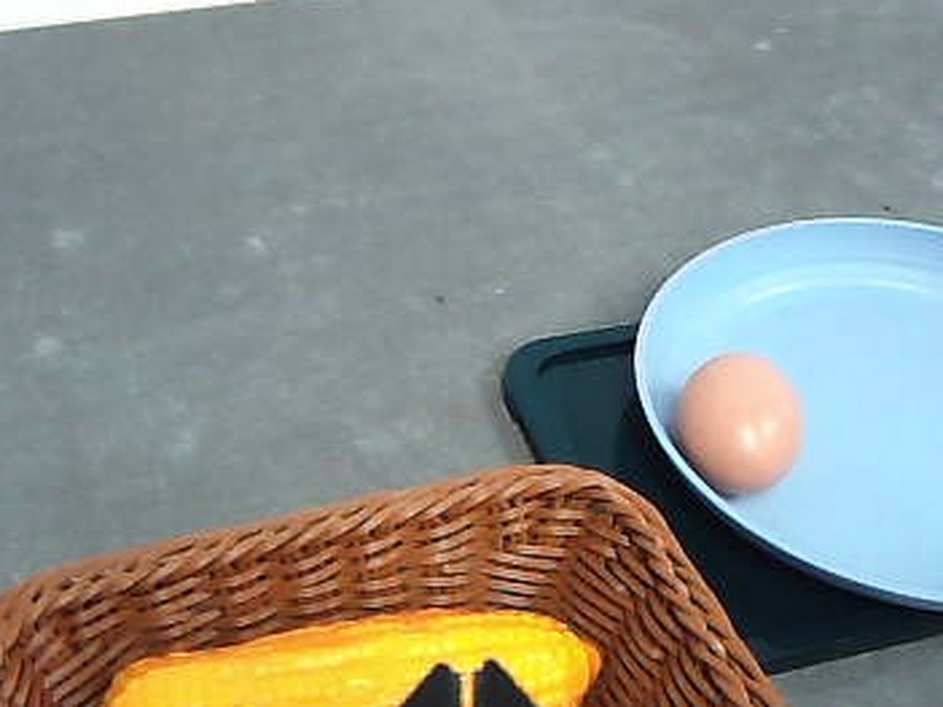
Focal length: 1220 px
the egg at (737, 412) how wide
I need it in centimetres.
4.4 cm.
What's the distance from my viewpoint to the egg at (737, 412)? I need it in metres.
0.429 m.
